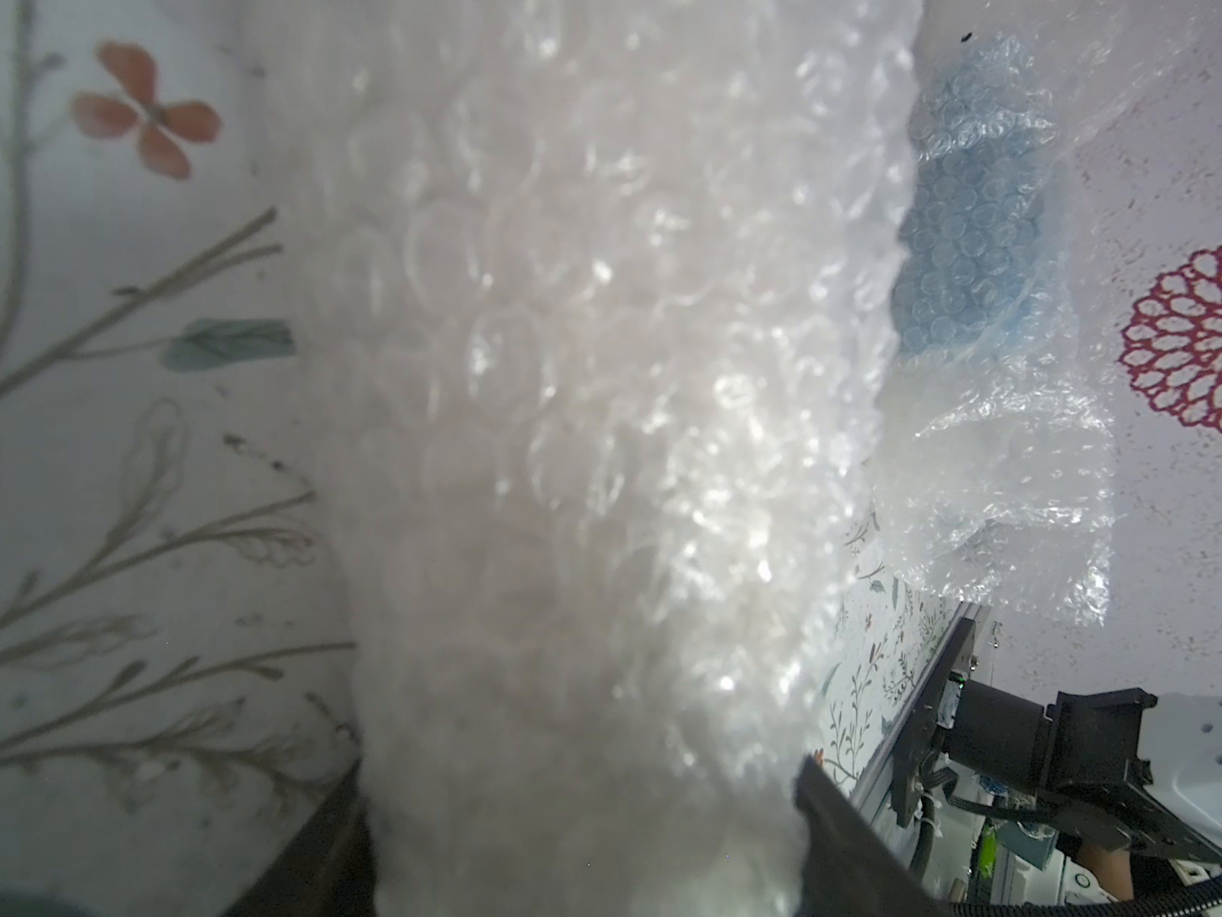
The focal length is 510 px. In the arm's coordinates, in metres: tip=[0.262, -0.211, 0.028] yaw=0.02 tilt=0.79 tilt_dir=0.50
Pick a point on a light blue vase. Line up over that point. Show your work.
Light blue vase: pixel (969, 238)
Spot straight below the gripper: (520, 681)
Gap right in the picture ≈ 0.204 m
Gap up in the picture ≈ 0.116 m
Picture right, in the arm's axes = (cos(yaw), sin(yaw)) = (cos(0.02), sin(0.02)) = (1.000, 0.020)
Picture up, in the arm's axes = (-sin(yaw), cos(yaw)) = (-0.020, 1.000)
Move = gap right × picture right + gap up × picture up = 0.204 × (1.000, 0.020) + 0.116 × (-0.020, 1.000) = (0.202, 0.120) m
Goal = tip + move = (0.262, -0.211) + (0.202, 0.120) = (0.464, -0.091) m
Distance to move = √(0.202² + 0.120²) = 0.235 m
Lined up before the move (within 0.02 m)? 0.235 ≥ 0.02, so no
